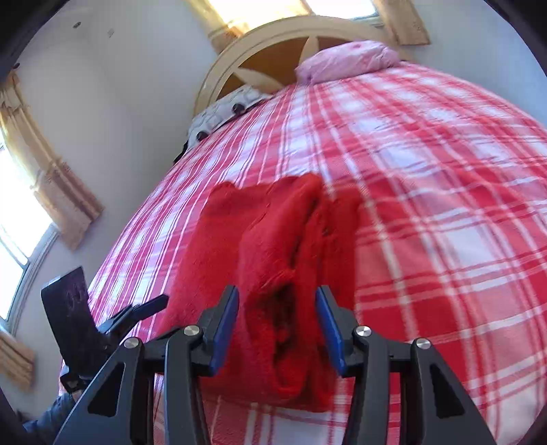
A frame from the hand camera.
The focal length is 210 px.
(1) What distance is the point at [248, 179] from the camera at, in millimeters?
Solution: Looks like 413 millimeters.
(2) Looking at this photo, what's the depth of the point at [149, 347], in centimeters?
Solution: Estimated at 6.8 centimeters.
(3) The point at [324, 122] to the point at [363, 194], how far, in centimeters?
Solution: Roughly 31.2 centimeters.
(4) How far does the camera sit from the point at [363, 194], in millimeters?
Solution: Depth: 238 millimeters.
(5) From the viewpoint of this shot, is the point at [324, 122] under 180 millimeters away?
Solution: No
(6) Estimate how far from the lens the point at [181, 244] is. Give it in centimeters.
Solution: Roughly 36.9 centimeters from the viewpoint.
